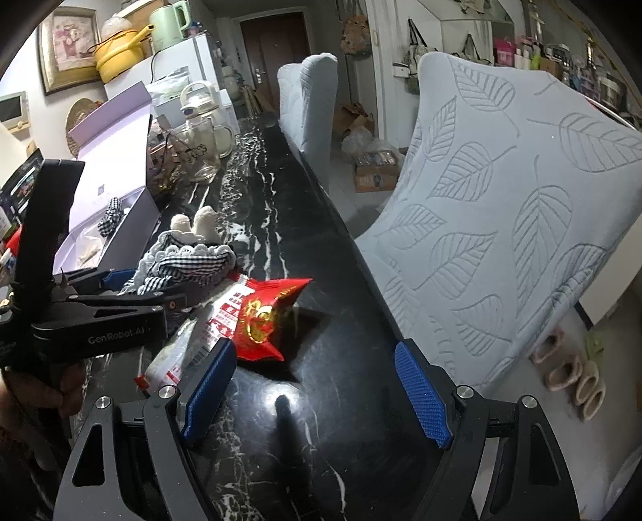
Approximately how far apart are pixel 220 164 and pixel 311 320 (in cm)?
39.7

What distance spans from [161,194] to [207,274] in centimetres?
29.1

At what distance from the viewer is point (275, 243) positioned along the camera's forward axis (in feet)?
0.819

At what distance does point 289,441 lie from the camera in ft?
0.405

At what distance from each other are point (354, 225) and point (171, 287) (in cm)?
134.0

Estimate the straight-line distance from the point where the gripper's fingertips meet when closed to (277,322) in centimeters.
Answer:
3.5

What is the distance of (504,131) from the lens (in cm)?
23.2

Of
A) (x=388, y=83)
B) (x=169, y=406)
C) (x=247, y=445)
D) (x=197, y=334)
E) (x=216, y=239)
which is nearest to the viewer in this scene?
(x=169, y=406)

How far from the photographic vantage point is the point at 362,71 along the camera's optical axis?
1.643m

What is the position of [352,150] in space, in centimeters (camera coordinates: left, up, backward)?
(-28.0, 94.0, -171.9)

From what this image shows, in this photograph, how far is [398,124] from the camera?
5.475 ft

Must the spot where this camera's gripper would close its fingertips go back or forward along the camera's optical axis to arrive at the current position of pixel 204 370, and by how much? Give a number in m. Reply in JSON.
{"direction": "back", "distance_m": 0.044}

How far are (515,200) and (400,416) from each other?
0.301 metres

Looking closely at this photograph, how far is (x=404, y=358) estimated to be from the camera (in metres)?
0.103

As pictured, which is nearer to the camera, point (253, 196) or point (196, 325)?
point (196, 325)

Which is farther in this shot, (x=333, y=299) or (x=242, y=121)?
(x=242, y=121)

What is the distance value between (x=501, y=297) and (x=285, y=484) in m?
0.326

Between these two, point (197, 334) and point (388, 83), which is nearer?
point (197, 334)

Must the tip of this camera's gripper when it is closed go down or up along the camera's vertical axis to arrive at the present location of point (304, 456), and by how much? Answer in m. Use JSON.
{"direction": "down", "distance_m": 0.071}

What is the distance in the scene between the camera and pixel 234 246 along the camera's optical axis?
0.838 ft

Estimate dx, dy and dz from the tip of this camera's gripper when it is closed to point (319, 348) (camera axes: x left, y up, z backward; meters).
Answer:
(-0.001, -0.015, -0.037)

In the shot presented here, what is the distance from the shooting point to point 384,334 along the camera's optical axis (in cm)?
16.7

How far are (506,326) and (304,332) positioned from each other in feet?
0.912

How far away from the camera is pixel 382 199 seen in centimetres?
157.1

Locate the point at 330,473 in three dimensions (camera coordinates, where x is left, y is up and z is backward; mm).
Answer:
(-8, -114, -107)

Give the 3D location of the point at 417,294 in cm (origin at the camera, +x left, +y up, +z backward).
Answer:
(-17.8, -3.8, -40.7)

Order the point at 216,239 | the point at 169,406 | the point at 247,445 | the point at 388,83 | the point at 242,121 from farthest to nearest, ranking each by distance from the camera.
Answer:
the point at 388,83, the point at 242,121, the point at 216,239, the point at 247,445, the point at 169,406
